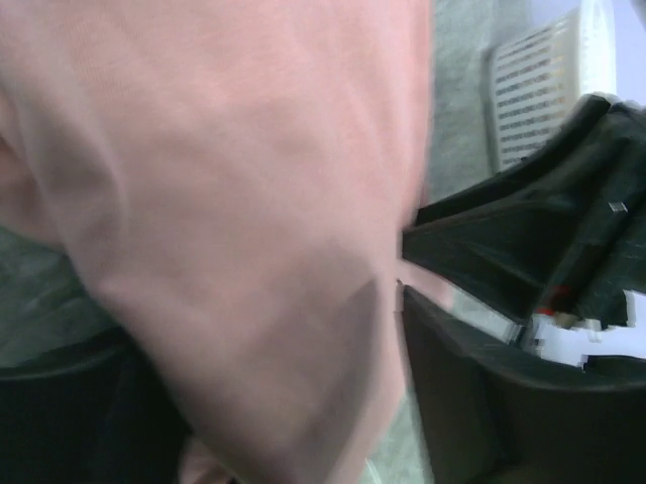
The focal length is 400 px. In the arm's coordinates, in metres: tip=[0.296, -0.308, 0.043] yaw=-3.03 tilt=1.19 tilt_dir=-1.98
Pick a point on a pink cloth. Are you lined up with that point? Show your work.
Pink cloth: pixel (218, 155)
Where the gripper would land if lowered vertically: (252, 287)
Offset right in the picture ≈ -0.043 m
Offset up in the picture ≈ 0.042 m
Picture right, in the arm's axes = (cos(yaw), sin(yaw)) = (cos(-3.03), sin(-3.03)) = (-0.994, -0.111)
Picture up, in the arm's axes = (-sin(yaw), cos(yaw)) = (0.111, -0.994)
Move = offset right × picture right + offset up × picture up = -0.043 × (-0.994, -0.111) + 0.042 × (0.111, -0.994) = (0.047, -0.037) m
Target = tip + move = (0.296, -0.308) + (0.047, -0.037) = (0.343, -0.345) m
Length of the move = √(0.047² + (-0.037)²) = 0.060 m
Lined up (within 0.02 m)? 0.060 ≥ 0.02, so no
